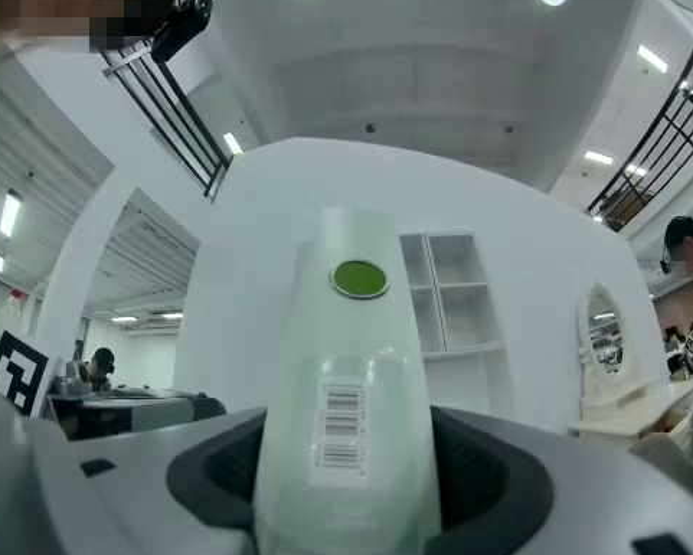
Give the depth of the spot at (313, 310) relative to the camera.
That's 10.6 cm.
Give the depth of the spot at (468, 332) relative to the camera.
That's 108.2 cm.
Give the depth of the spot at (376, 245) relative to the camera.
That's 13.8 cm.
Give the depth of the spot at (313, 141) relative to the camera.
That's 222.9 cm.
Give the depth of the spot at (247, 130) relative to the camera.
That's 334.3 cm.
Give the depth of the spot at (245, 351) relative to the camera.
That's 126.0 cm.
